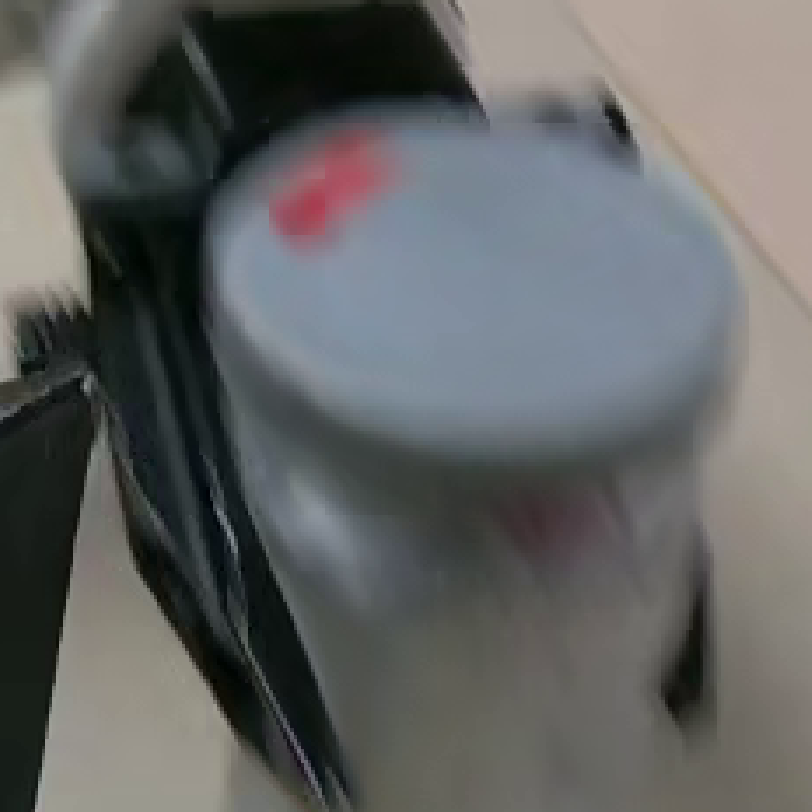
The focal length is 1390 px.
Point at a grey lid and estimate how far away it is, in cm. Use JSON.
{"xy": [502, 306], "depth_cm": 11.9}
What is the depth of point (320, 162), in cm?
13.3
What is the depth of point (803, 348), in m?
0.409
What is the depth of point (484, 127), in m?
0.139
